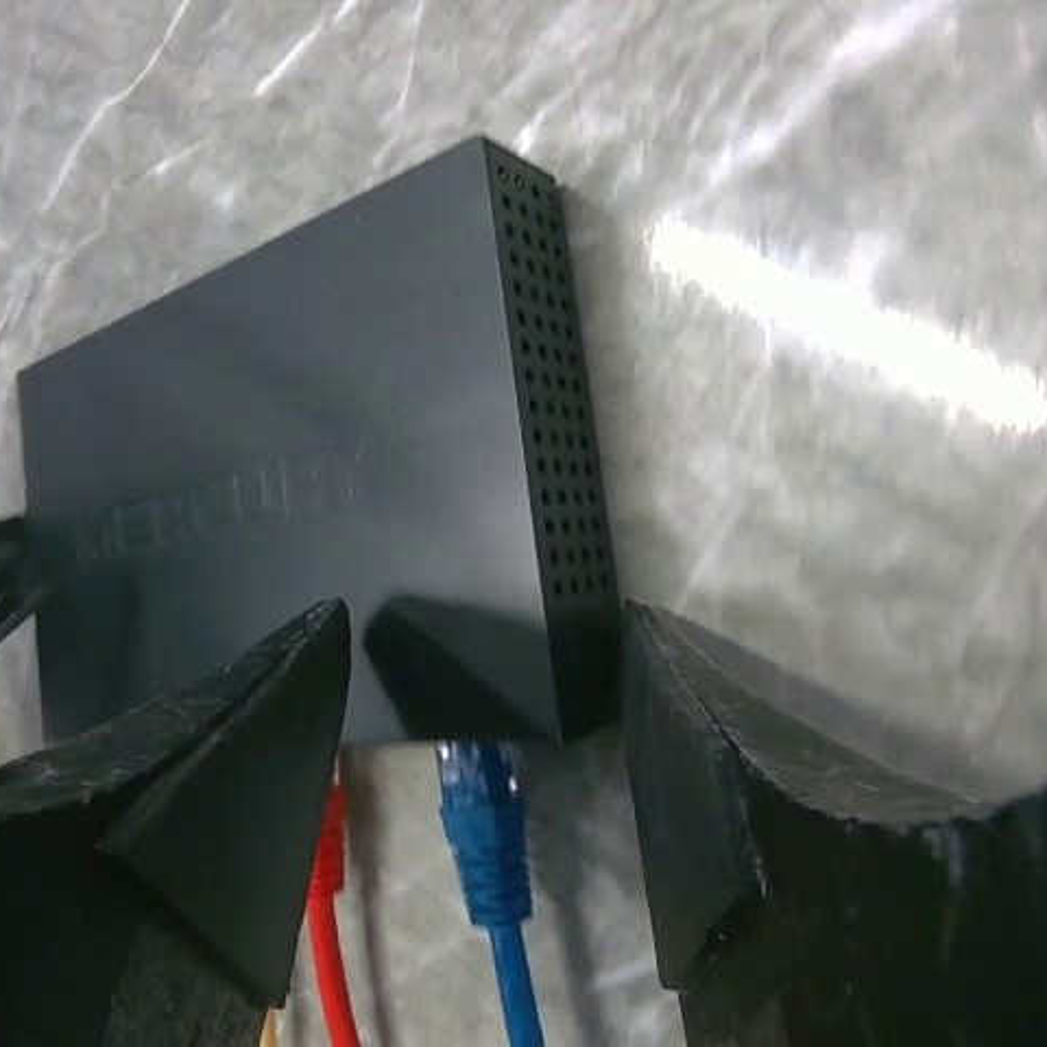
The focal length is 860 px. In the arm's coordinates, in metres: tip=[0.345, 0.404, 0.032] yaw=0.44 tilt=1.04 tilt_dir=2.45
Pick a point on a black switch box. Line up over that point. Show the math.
Black switch box: at (347, 415)
Where the gripper would land: (480, 625)
Offset right in the picture: about -0.025 m
Offset up in the picture: about 0.037 m
Picture right, in the arm's axes = (cos(yaw), sin(yaw)) = (cos(0.44), sin(0.44)) = (0.905, 0.426)
Picture up, in the arm's axes = (-sin(yaw), cos(yaw)) = (-0.426, 0.905)
Move = offset right * picture right + offset up * picture up = -0.025 * (0.905, 0.426) + 0.037 * (-0.426, 0.905) = (-0.038, 0.023) m
New position = tip + move = (0.345, 0.404) + (-0.038, 0.023) = (0.307, 0.427) m
Distance to move = sqrt((-0.038)^2 + 0.023^2) = 0.044 m
Already lined up (within 0.02 m)? 0.044 >= 0.02, so no
